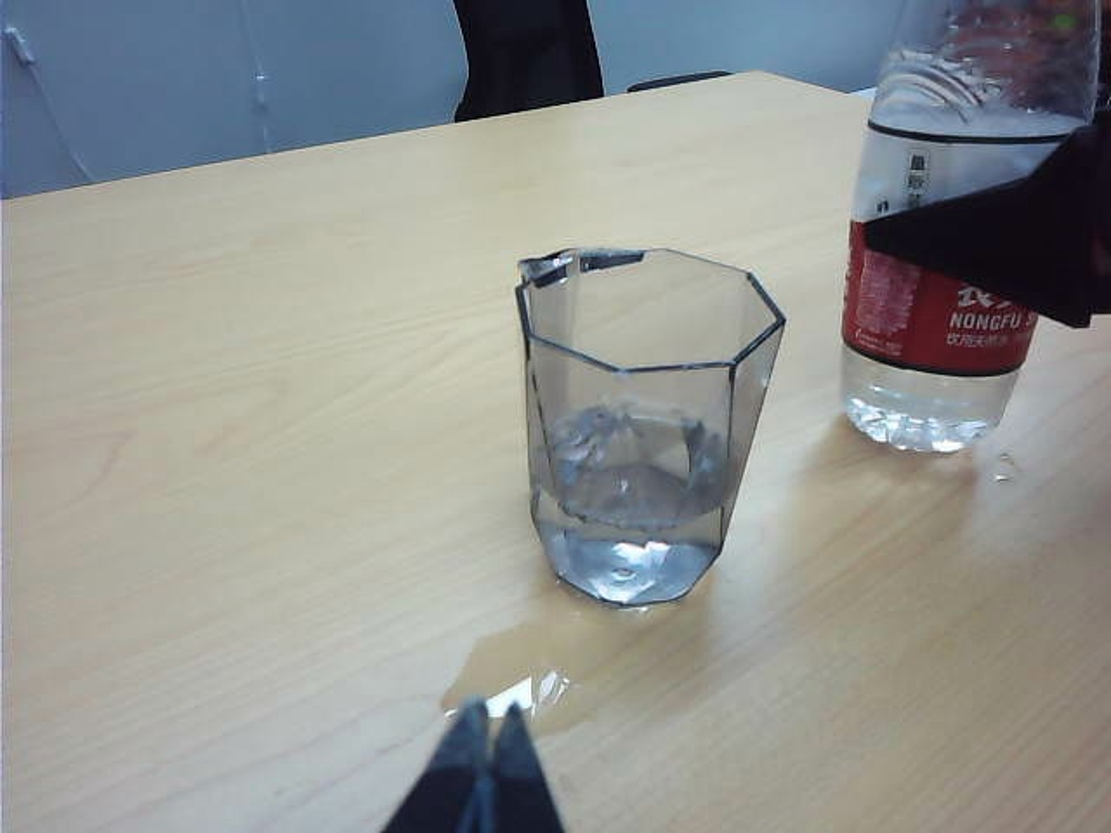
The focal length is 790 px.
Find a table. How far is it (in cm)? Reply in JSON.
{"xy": [262, 384], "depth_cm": 38.7}
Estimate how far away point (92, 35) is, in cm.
150.9
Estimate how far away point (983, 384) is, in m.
0.304
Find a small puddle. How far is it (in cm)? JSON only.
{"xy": [523, 660], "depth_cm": 25.5}
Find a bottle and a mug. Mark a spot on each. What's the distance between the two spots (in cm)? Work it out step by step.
Bottle: at (901, 314), depth ~ 29.9 cm
Mug: at (643, 436), depth ~ 22.7 cm
Offset across the image ~ 11.3 cm
Depth offset = 29.9 - 22.7 = 7.2 cm
Distance = sqrt(offset across the image**2 + depth offset**2) = sqrt(11.3**2 + 7.2**2) = 13.4 cm
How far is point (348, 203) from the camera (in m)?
0.587
